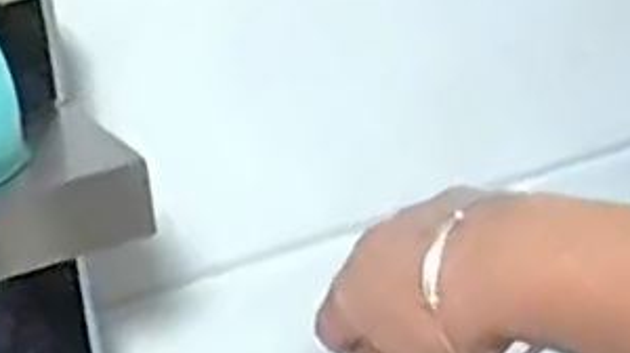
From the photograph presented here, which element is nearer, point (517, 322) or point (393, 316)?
point (517, 322)

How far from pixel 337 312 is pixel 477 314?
0.269 ft

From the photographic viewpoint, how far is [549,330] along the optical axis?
16.74 inches

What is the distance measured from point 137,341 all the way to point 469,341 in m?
0.457

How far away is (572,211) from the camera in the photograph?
1.412 feet

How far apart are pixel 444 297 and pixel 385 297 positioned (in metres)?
0.035

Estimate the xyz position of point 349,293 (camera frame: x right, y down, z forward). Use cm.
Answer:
(1.4, 4.6, 50.3)

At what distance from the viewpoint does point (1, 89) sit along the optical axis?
1.731 feet

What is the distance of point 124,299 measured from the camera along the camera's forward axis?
851 mm

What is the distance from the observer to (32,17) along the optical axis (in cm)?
65.1

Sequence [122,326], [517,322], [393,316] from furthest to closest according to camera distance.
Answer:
[122,326], [393,316], [517,322]

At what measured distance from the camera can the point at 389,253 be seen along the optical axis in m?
0.492

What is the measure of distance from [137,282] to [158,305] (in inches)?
1.16

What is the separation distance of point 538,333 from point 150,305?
18.99 inches

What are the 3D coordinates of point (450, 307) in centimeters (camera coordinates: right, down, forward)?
(4.8, 4.7, 45.2)

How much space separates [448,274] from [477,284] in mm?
13

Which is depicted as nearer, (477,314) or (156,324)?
(477,314)

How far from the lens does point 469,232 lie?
454 millimetres

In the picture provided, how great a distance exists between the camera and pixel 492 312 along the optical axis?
44.0 centimetres

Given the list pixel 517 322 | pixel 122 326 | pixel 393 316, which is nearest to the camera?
pixel 517 322

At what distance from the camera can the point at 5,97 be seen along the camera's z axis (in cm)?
53.1

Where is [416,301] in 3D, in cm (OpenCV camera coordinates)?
(3.7, 4.6, 46.8)
